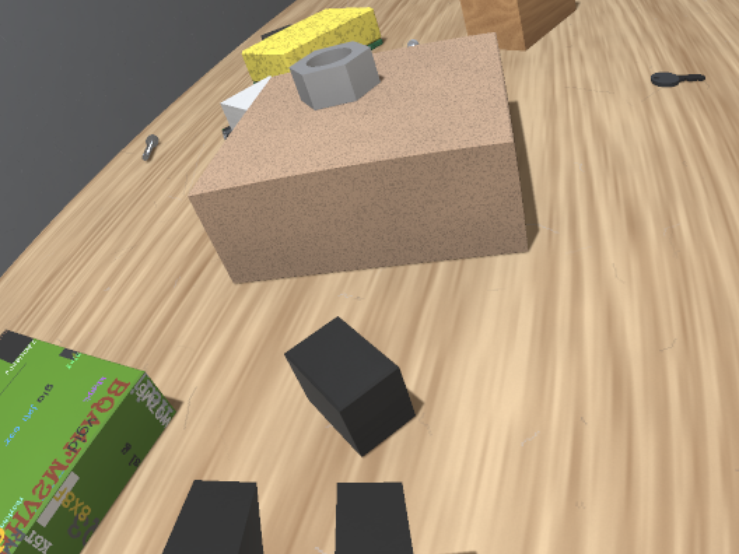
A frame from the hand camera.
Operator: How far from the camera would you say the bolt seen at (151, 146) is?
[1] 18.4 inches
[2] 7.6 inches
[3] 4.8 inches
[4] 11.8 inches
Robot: [1]
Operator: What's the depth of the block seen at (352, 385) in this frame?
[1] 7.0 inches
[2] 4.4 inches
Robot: [1]
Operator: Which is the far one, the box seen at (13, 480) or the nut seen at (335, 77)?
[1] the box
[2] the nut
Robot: [2]
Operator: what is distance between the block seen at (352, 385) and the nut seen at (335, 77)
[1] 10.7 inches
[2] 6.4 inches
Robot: [2]
